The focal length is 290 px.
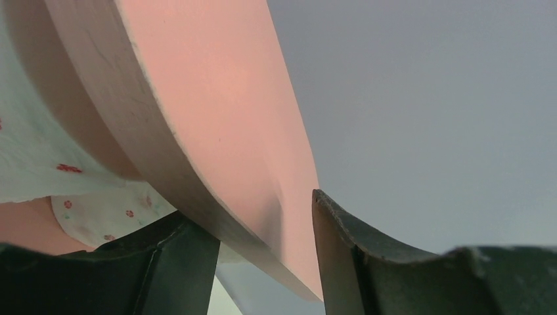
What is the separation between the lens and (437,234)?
640 millimetres

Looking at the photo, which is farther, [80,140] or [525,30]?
[525,30]

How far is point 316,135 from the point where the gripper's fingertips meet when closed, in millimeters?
372

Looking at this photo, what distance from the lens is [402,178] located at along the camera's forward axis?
1.802 feet

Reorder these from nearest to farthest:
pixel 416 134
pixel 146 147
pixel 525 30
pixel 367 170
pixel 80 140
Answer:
pixel 146 147, pixel 80 140, pixel 525 30, pixel 416 134, pixel 367 170

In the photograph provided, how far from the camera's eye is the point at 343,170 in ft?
1.809

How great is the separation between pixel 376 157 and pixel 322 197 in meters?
0.436

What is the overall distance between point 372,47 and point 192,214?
0.404m

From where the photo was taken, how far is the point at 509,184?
0.534 meters

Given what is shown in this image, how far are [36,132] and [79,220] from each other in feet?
0.424

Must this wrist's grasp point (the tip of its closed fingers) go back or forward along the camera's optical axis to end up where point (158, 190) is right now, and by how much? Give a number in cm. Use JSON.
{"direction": "back", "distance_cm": 7.1}

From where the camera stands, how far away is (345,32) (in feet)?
1.314

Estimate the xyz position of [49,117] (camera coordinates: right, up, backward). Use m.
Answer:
(-0.074, 0.014, -0.091)

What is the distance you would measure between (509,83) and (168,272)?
20.87 inches

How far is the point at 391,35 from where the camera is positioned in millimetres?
398

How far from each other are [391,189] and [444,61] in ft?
0.841

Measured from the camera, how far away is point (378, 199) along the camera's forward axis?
1.935ft

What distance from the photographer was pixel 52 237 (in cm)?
19.6

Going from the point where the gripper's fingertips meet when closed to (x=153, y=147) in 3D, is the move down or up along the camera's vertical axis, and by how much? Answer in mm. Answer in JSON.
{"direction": "up", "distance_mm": 20}

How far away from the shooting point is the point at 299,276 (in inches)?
6.35

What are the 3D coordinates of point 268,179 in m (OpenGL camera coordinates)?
(-0.004, -0.009, -0.137)

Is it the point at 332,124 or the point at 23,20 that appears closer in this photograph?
the point at 23,20

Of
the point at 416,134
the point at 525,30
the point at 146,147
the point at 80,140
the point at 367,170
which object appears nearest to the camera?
the point at 146,147

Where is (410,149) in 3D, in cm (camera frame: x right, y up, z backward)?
(23.9, 2.0, -50.7)

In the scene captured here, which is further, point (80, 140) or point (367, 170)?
point (367, 170)

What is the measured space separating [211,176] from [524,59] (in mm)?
509

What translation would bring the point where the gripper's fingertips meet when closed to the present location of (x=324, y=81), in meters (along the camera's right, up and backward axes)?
(0.080, 0.143, -0.296)
